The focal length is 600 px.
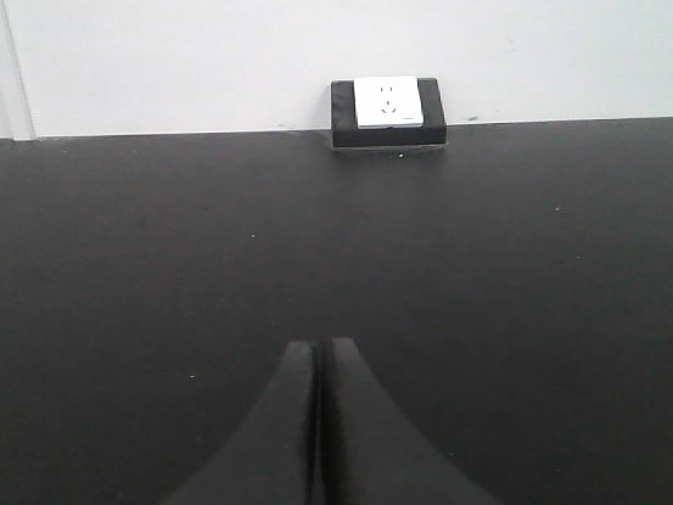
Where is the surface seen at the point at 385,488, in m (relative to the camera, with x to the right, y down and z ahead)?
(0.005, 0.027, 0.069)

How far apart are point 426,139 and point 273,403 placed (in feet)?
2.330

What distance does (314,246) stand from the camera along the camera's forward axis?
52.2 cm

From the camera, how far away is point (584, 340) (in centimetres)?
40.0

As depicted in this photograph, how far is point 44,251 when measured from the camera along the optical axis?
517 mm

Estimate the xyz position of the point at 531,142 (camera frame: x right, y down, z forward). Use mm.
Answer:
(252, -142, 775)

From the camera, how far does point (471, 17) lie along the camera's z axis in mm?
784

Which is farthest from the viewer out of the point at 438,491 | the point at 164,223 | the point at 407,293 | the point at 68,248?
the point at 164,223

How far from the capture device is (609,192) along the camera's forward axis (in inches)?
24.52

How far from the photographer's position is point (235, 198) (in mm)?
621

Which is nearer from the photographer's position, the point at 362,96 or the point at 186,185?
the point at 186,185

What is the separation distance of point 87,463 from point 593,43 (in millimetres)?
794

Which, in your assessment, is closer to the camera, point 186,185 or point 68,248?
point 68,248

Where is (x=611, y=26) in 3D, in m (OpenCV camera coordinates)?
(0.367, -0.303, 0.798)

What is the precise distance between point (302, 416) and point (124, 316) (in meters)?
0.370

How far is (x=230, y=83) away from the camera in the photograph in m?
0.811

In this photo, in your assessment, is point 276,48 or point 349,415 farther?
point 276,48

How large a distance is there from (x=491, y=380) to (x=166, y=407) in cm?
19.3

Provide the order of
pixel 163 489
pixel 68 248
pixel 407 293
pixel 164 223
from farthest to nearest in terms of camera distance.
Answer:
pixel 164 223 > pixel 68 248 > pixel 407 293 > pixel 163 489

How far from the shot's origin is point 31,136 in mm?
817

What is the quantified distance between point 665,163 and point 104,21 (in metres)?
0.714

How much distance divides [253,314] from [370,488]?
366mm

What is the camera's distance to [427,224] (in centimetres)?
56.2
